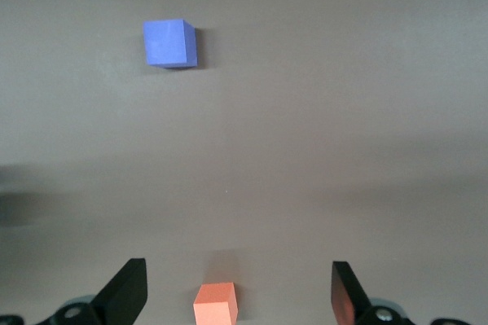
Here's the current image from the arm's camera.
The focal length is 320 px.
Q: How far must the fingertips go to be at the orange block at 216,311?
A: about 426 millimetres
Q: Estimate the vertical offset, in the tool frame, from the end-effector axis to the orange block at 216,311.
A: down 250 millimetres
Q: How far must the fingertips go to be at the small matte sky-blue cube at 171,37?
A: about 382 millimetres
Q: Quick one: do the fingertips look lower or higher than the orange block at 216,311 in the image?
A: higher
